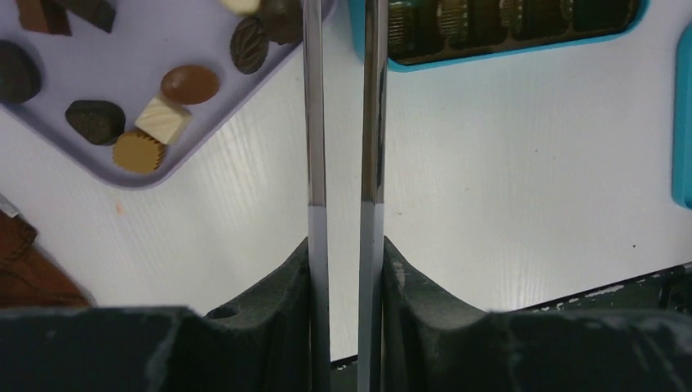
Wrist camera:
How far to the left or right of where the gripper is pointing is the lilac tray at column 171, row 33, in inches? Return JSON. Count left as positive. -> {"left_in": 4.5}
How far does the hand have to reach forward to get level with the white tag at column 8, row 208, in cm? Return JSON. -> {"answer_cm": 7.2}
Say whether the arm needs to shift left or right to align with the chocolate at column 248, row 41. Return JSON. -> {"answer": "left"}
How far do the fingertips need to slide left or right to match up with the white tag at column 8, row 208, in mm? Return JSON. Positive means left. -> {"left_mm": 239}
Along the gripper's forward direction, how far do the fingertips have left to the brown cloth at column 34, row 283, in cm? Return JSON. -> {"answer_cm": 3.7}
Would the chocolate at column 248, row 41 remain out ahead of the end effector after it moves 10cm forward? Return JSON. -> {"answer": true}
